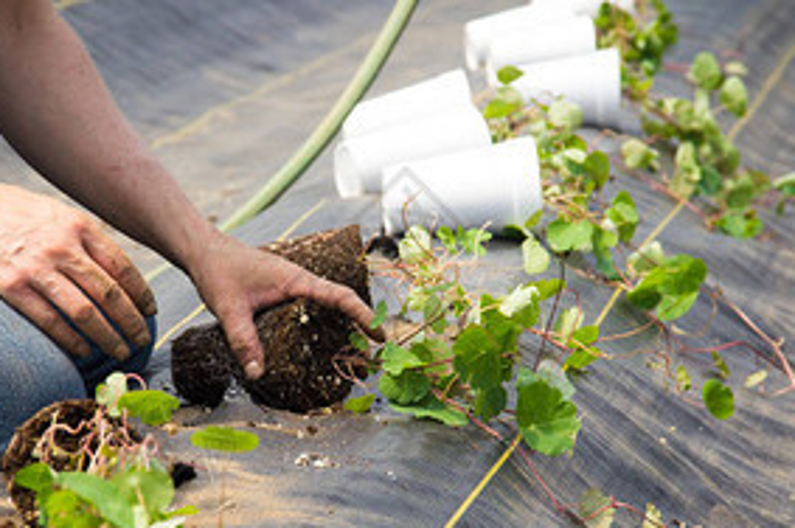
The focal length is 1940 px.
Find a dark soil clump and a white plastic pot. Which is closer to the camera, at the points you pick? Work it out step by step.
Dark soil clump: pixel (285, 335), depth ≈ 135.2 cm
White plastic pot: pixel (464, 189), depth ≈ 166.7 cm
Compare the depths: 135.2 < 166.7
Closer to the camera: dark soil clump
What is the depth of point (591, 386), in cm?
149.8
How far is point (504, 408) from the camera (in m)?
1.371
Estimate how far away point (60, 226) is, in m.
1.276
